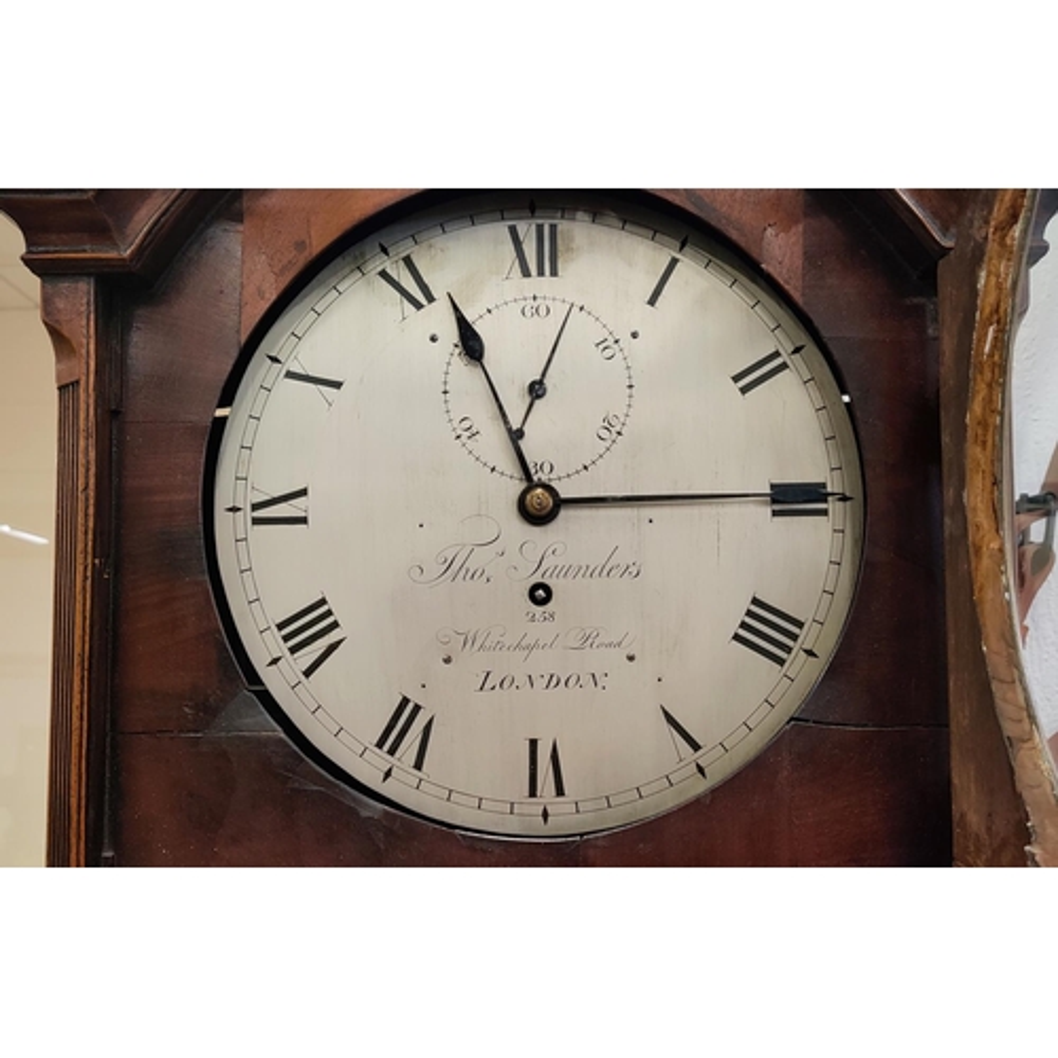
* **distance from the circular clock dial near 536,517 to the black clock hand near 777,496:** 11.5 cm
* **est. distance the subsidiary seconds dial near 542,388 to the point at 1042,436:** 22.9 cm
* **the subsidiary seconds dial near 542,388 depth estimate:** 72.3 cm
* **distance between the point at 794,515 and the point at 81,240:** 35.5 cm
* **the circular clock dial near 536,517 depth:** 71.3 cm
